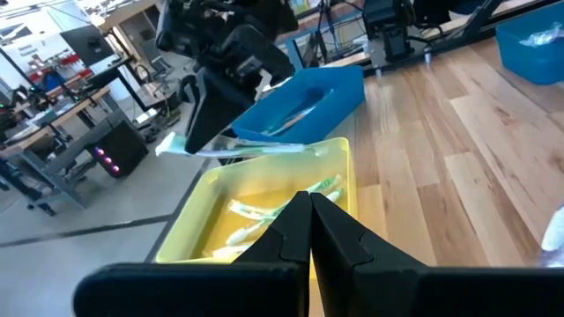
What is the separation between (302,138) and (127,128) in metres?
3.369

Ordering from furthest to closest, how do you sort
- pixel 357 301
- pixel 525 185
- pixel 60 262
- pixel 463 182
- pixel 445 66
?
pixel 60 262 → pixel 445 66 → pixel 463 182 → pixel 525 185 → pixel 357 301

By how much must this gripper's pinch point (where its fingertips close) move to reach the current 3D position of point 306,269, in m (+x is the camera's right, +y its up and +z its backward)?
(-0.005, -0.004, 0.050)

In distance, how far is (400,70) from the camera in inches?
25.46

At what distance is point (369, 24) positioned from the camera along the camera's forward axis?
62.8 cm

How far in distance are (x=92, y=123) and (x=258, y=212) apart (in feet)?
12.551

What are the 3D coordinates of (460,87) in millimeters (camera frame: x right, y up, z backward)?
(314, 130, -502)

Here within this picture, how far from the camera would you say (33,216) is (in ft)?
10.949

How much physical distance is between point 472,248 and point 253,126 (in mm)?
479

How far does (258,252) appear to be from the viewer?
2.48 inches

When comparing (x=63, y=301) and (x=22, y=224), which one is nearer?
(x=63, y=301)

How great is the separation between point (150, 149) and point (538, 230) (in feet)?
12.631

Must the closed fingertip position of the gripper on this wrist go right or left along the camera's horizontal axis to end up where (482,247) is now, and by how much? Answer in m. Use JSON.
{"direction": "right", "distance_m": 0.186}

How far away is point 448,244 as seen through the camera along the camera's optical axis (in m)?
0.294

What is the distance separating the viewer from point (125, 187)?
2966 millimetres

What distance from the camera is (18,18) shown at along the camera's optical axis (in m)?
3.608

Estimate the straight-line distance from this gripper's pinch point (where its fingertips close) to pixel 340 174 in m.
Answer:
0.339

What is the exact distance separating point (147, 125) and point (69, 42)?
4.099 ft

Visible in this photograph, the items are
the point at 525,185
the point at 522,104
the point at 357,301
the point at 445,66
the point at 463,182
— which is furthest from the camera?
the point at 445,66

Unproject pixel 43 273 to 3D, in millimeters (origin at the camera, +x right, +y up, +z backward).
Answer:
(-1936, -908, -2275)

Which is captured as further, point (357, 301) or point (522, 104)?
point (522, 104)

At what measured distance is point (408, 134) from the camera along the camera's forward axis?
462 mm

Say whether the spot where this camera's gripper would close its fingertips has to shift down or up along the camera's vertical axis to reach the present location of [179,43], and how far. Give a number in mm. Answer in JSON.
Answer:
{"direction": "up", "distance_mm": 132}

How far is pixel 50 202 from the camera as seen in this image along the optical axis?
3.330 m

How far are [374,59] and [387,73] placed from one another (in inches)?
2.20

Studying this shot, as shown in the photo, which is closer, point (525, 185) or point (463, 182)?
point (525, 185)

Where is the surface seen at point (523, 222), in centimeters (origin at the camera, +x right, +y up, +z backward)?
(23.9, -6.1, -28.1)
